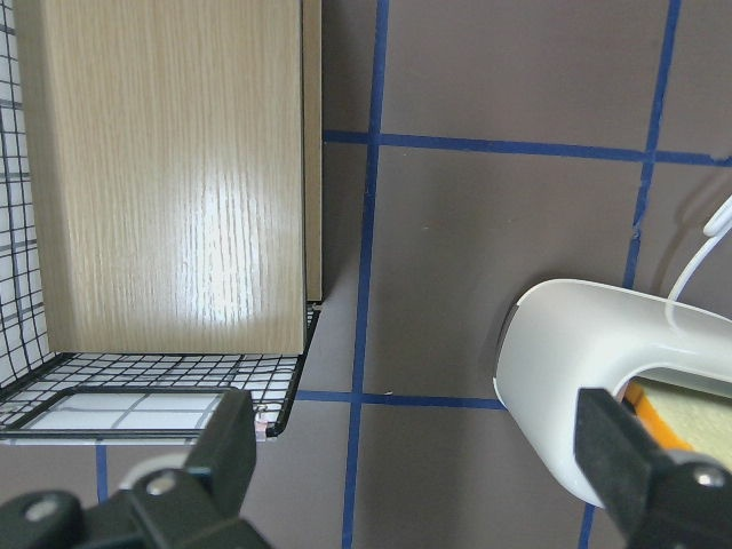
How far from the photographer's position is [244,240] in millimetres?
373

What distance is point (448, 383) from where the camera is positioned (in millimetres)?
494

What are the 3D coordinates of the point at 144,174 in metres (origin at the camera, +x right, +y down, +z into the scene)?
(-0.151, -0.069, 0.358)

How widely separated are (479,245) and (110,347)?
1.020ft

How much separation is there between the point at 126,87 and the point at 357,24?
0.200 metres

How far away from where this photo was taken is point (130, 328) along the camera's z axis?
377 millimetres

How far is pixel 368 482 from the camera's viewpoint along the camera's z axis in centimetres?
50.7

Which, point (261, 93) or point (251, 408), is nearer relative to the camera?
point (251, 408)

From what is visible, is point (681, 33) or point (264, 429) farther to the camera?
point (681, 33)

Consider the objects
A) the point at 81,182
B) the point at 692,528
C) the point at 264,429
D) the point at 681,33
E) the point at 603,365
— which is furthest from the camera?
the point at 681,33

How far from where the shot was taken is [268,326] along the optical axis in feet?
1.277

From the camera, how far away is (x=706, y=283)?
0.483m

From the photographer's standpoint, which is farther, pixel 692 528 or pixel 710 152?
pixel 710 152

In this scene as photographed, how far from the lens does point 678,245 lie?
479 millimetres

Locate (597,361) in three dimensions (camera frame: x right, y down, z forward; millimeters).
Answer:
(143, 53, 332)

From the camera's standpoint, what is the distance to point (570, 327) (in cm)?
37.6

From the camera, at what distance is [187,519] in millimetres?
87

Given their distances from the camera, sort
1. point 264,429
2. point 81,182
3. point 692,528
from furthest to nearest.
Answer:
point 81,182 > point 264,429 > point 692,528

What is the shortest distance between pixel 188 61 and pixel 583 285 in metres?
0.367

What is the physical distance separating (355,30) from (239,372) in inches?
11.68

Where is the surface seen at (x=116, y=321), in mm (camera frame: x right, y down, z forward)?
(-179, 32, 376)

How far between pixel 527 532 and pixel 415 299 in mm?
257

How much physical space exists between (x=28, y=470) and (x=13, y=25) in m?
0.390
